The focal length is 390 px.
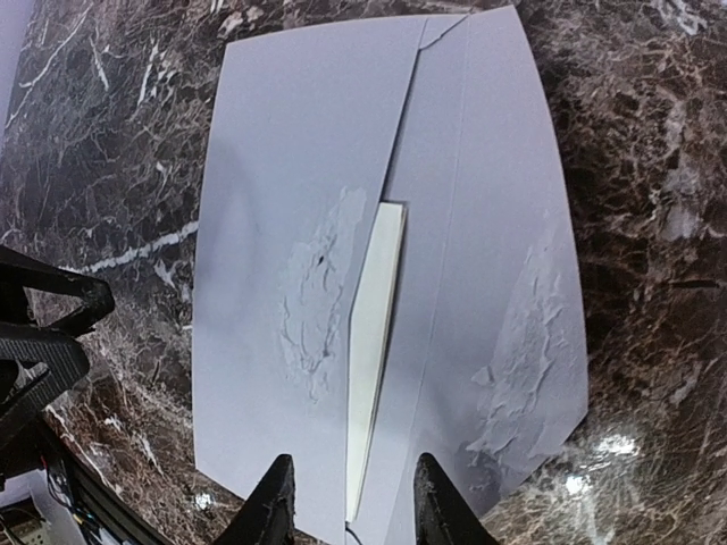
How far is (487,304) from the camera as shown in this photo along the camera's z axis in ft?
0.38

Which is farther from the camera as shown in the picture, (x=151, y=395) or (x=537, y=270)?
(x=151, y=395)

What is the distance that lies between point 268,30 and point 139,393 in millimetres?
213

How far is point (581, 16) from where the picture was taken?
92 millimetres

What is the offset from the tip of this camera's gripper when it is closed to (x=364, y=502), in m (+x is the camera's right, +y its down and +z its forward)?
(0.004, 0.041, 0.046)

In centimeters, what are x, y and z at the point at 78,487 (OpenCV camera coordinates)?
(-28.9, 22.6, 29.7)

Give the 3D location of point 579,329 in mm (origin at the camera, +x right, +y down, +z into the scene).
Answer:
(68, 17, 102)

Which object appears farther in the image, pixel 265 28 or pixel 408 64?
pixel 265 28

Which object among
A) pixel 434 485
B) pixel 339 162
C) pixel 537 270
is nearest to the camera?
pixel 434 485

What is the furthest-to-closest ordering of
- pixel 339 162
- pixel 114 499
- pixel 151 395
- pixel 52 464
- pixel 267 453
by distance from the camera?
pixel 52 464
pixel 114 499
pixel 151 395
pixel 267 453
pixel 339 162

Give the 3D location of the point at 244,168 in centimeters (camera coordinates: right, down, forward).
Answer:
(-4.5, -4.4, 15.5)

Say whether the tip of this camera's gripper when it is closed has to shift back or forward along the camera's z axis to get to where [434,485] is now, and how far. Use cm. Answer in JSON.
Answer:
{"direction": "back", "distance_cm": 1.9}

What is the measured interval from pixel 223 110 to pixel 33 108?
1.110 feet

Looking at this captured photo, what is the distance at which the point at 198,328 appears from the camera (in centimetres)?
17.4

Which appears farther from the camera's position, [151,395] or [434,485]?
[151,395]

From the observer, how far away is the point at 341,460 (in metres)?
0.14

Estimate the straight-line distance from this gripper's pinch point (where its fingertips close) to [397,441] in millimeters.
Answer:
42

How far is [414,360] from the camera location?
12.7cm

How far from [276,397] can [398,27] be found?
0.15 metres

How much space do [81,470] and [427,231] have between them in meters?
0.39

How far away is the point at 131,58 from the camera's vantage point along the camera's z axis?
199mm

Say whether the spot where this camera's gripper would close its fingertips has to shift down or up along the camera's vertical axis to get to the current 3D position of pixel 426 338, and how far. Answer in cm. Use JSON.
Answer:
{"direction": "up", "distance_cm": 3.1}

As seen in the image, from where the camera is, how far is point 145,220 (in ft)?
0.62

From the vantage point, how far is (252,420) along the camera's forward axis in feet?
0.53

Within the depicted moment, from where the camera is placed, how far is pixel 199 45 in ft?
0.55

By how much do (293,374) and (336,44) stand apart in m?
0.13
